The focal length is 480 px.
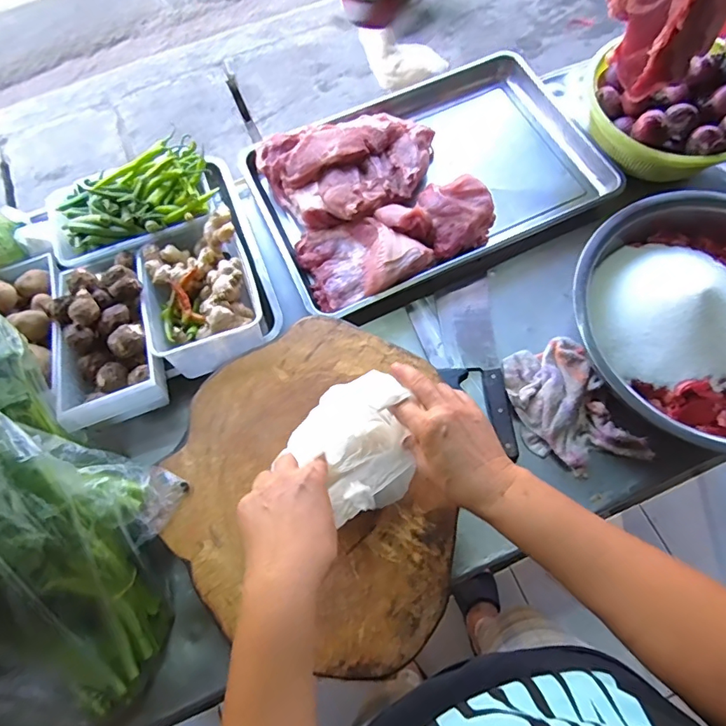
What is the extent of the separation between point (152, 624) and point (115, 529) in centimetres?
13.5

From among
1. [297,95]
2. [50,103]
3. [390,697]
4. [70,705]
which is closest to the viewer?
[70,705]

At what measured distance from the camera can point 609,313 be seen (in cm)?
68.6

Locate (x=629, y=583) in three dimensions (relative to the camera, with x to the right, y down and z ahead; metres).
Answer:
(0.190, 0.158, 0.342)

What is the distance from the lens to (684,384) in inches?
25.09

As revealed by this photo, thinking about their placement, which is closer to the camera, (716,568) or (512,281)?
(512,281)

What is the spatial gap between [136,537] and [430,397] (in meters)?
0.40

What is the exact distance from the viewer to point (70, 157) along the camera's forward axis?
2.13m

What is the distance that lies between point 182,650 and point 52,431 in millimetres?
323

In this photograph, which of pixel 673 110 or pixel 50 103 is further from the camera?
pixel 50 103

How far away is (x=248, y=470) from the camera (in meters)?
0.61

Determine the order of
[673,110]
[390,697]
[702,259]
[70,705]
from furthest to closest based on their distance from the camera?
[673,110] > [702,259] > [390,697] > [70,705]

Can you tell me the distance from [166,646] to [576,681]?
498mm

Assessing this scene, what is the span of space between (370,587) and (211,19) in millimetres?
2755

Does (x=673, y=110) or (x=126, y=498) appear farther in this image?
(x=673, y=110)

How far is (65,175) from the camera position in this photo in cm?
195.7

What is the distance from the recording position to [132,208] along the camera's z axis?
76.3cm

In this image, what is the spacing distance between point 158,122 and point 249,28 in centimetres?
58.1

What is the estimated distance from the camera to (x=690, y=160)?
29.34 inches

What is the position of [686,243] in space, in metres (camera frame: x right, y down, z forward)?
(0.481, -0.177, 0.711)

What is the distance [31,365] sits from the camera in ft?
1.93

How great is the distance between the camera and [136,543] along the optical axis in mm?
573

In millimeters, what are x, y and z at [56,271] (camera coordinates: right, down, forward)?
(-481, -144, 751)
